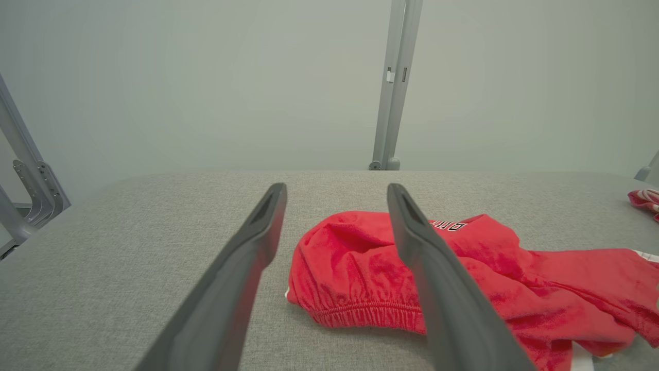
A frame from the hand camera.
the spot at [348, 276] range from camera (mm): 198
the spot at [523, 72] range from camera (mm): 661
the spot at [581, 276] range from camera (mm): 209
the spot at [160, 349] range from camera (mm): 49
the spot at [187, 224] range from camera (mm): 299
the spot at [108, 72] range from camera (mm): 589
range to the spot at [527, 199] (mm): 374
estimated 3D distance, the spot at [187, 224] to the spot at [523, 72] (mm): 856
